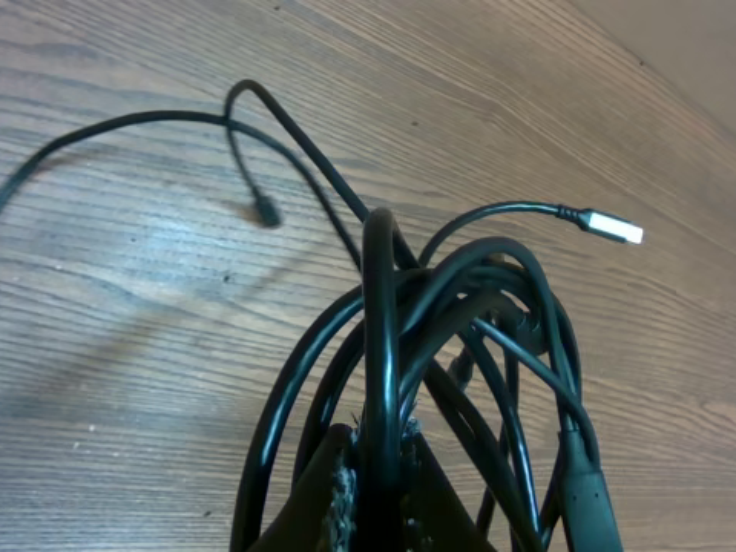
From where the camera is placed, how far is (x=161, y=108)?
0.984 feet

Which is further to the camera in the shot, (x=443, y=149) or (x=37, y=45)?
(x=443, y=149)

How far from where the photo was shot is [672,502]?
21.27 inches

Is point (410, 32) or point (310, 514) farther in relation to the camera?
point (410, 32)

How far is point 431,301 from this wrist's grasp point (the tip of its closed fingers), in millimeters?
34

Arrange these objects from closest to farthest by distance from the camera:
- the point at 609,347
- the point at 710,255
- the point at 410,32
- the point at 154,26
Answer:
the point at 154,26 → the point at 410,32 → the point at 609,347 → the point at 710,255

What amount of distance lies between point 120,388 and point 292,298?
4.44 inches

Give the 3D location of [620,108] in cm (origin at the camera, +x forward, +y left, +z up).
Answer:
(54.1, -28.0, 18.6)

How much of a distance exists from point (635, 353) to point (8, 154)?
561 mm

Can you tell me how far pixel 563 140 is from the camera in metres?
0.49

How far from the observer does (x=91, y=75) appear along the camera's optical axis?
28.2 centimetres

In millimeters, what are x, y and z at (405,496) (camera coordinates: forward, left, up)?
(71, -5, -31)

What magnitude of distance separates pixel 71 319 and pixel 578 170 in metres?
0.45

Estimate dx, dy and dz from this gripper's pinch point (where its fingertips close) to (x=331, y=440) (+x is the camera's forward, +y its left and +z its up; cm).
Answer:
(-1.2, 0.8, 0.6)

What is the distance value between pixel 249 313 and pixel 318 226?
0.251 feet

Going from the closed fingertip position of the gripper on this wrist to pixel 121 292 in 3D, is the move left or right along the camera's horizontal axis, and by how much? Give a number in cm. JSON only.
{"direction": "left", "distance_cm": 14.0}

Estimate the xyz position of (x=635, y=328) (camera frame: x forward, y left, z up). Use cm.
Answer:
(52.8, -29.0, -5.7)

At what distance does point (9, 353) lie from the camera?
0.25 metres

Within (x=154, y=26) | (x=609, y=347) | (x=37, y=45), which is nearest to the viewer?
(x=37, y=45)

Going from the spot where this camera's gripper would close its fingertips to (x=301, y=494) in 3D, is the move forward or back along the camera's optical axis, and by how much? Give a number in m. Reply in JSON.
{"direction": "back", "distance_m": 0.028}

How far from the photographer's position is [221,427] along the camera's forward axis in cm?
30.4

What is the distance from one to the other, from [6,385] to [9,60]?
16.8cm

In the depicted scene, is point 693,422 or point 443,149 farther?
point 693,422

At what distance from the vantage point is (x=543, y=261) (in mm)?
459

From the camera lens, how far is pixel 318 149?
0.35m

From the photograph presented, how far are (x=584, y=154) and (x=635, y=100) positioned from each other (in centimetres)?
12.6

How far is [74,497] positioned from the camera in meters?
0.26
